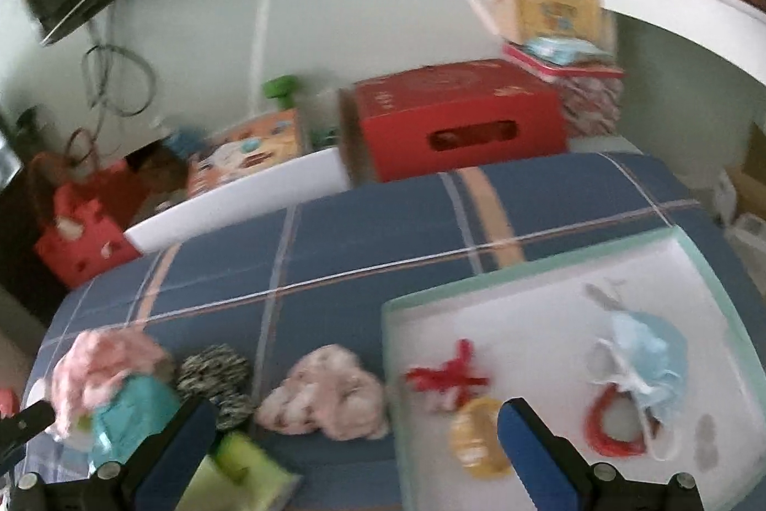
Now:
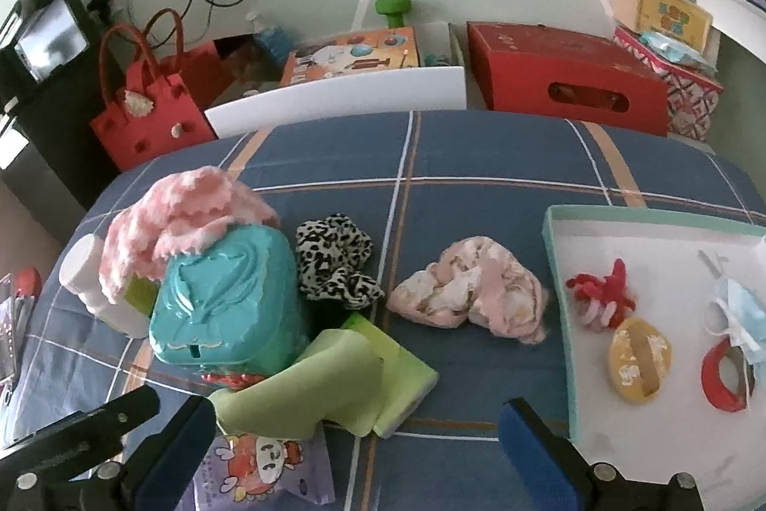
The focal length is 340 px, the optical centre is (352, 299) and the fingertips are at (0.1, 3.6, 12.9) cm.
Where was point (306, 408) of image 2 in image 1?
out of view
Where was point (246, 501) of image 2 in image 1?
out of view
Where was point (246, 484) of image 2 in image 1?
out of view
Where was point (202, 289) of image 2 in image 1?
[115, 431]
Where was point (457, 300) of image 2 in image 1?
[300, 414]
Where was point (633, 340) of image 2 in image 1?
[477, 422]
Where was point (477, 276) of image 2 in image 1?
[312, 392]
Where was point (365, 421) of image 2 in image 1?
out of view
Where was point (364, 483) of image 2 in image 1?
out of view
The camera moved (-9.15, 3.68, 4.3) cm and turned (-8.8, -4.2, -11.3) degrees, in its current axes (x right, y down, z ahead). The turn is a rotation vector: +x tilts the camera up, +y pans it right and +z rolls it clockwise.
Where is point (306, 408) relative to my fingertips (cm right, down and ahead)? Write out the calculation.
Same point in image 1: out of view, so can't triangulate
Estimated depth ≈ 15.2 cm
Right of the camera ≈ -2.2 cm
Down from the camera ≈ 5.1 cm
From the fingertips = (right, down, depth) − fingertips = (-2.2, 5.1, 15.2) − (0.1, 3.6, 12.9) = (-2.3, 1.5, 2.3) cm
If I closed now, would that point be between the fingertips? no
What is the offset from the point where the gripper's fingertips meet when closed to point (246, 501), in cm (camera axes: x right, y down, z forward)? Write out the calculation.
Same point in image 1: out of view, so can't triangulate
Estimated depth ≈ 15.5 cm
Right of the camera ≈ -5.8 cm
Down from the camera ≈ 11.0 cm
From the fingertips = (right, down, depth) − fingertips = (-5.8, 11.0, 15.5) − (0.1, 3.6, 12.9) = (-5.9, 7.4, 2.6) cm
If I closed now, would that point be between the fingertips? no
